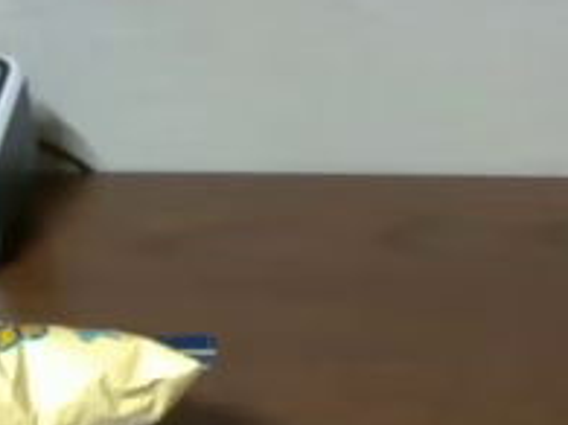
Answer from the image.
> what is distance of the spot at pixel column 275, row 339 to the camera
17.4 inches
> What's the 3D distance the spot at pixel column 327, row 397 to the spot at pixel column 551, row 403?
3.7 inches
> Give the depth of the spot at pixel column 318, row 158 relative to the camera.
24.4 inches
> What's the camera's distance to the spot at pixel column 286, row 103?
23.9 inches
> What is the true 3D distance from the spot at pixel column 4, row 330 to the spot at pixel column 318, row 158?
13.7 inches
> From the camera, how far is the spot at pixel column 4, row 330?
11.6 inches
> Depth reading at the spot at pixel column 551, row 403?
15.3 inches
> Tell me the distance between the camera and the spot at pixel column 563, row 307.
18.0 inches
